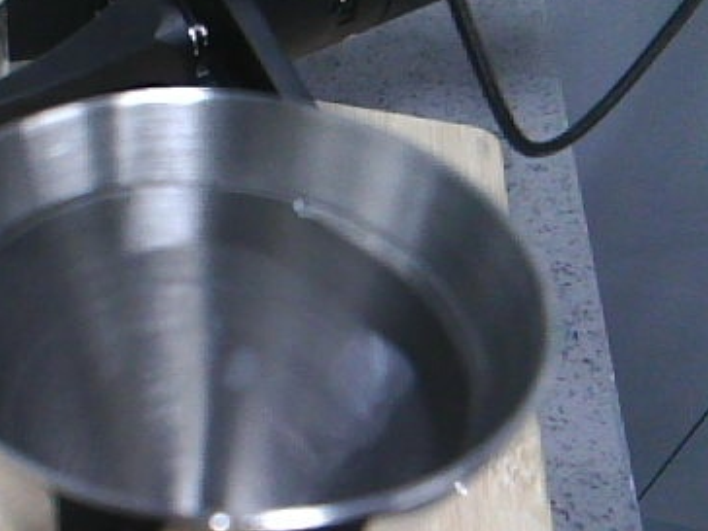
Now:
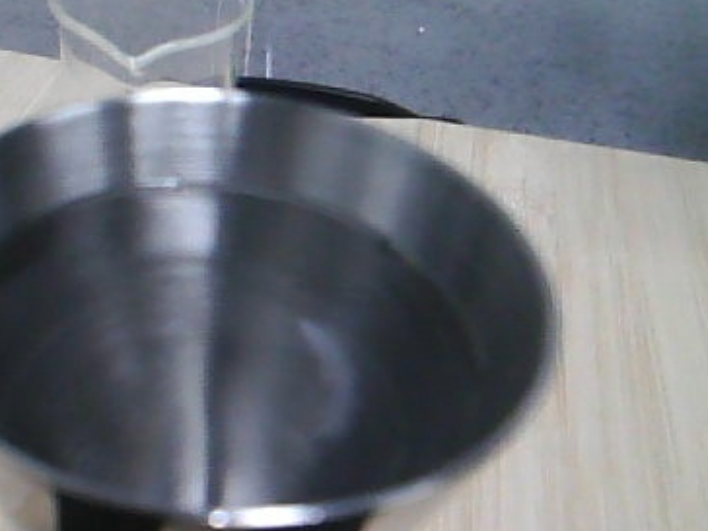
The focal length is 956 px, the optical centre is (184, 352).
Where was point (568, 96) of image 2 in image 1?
[364, 56]
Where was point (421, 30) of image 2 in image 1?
out of view
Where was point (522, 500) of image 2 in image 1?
hidden
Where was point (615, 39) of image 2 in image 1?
hidden
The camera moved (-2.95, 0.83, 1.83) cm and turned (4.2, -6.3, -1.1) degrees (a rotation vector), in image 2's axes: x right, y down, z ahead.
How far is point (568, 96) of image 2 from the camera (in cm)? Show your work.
In image 1: (364, 56)
Lens distortion: small
Without the rotation = (364, 56) rotated by (-4.2, 6.3, 1.1) degrees = (476, 129)
Disparity in x = 476 - 568 = -92 px
Pixels from centre = 476 - 184 = 292 px
Depth = (focal length * move right - pixels from centre * move ahead) / disparity = (956 * (-2.95) - 292 * 1.83) / (-92) = (-2820.2 - 534.36) / (-92) = -3354.56 / (-92) = 36.5 cm
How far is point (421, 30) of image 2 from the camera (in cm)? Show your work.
In image 1: out of view, so can't triangulate
Estimated depth: about 41.0 cm
